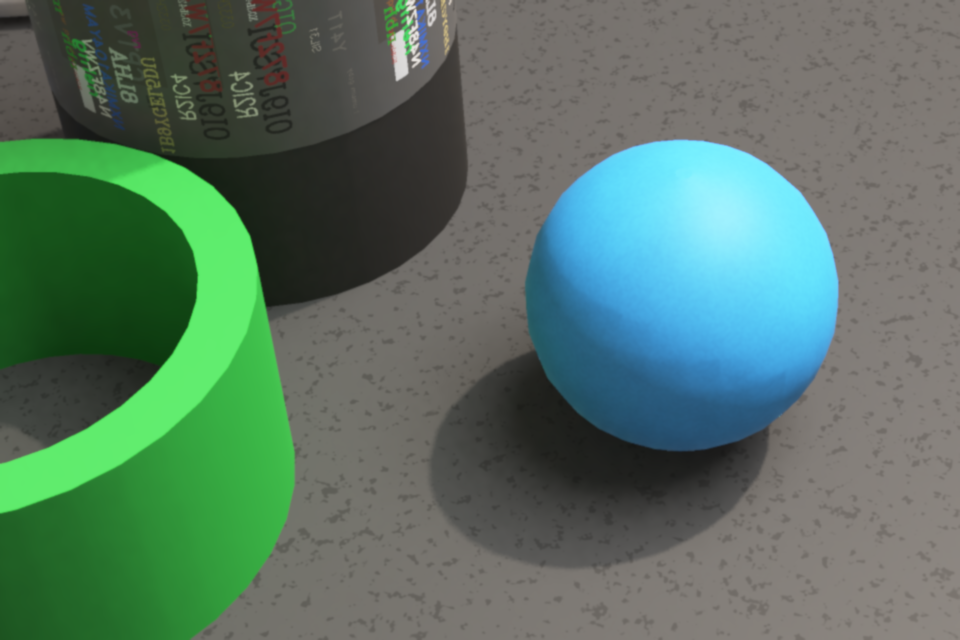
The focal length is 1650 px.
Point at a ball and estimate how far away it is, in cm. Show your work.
Pixel: (681, 295)
Edges: (525, 295), (837, 295)
Apparent size = 837 - 525 = 312 px
Actual size ~ 5.5 cm
Depth = focal length * actual size / apparent size = 1650 * 5.5 / 312 = 29.1 cm
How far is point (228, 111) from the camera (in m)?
0.316
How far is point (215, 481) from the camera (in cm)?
27.6
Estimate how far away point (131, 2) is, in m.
0.302
